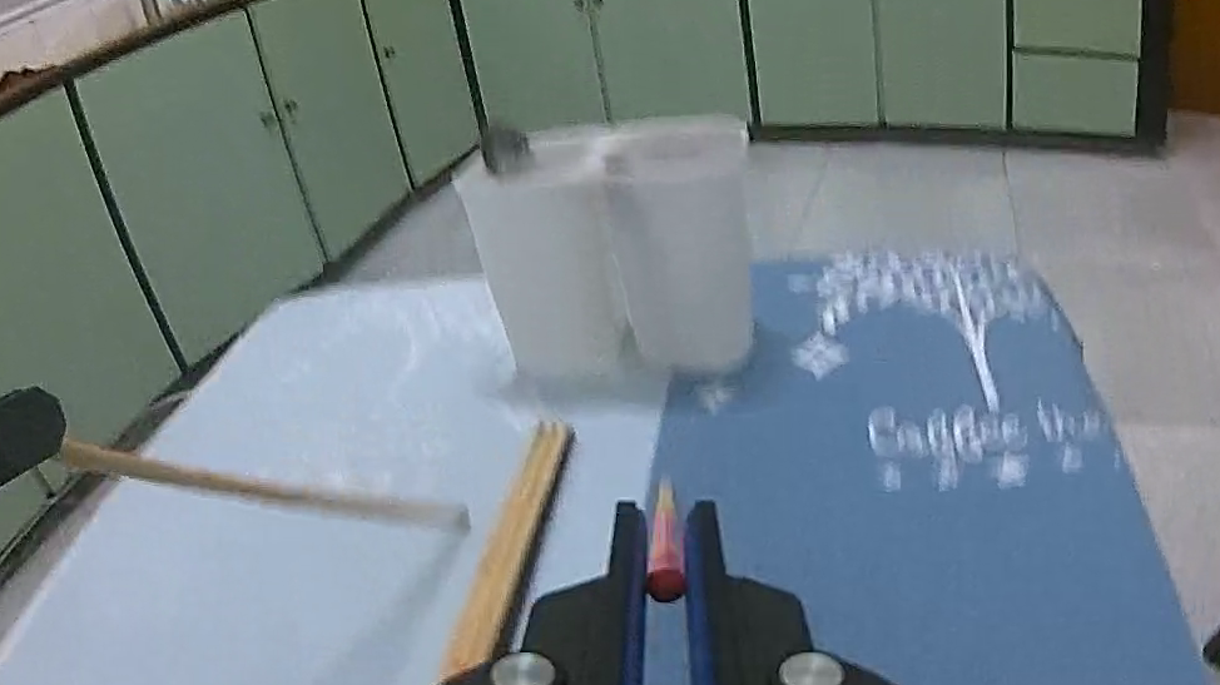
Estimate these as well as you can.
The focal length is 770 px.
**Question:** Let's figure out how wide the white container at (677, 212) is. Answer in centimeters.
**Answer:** roughly 7.1 cm

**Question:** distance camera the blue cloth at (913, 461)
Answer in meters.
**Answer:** Approximately 0.346 m.

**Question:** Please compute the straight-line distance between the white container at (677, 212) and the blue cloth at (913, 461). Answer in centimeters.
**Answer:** It's about 16.5 cm.

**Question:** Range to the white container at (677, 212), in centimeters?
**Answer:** Depth: 37.2 cm.

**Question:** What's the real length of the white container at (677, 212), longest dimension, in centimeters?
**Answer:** Approximately 14.1 cm.

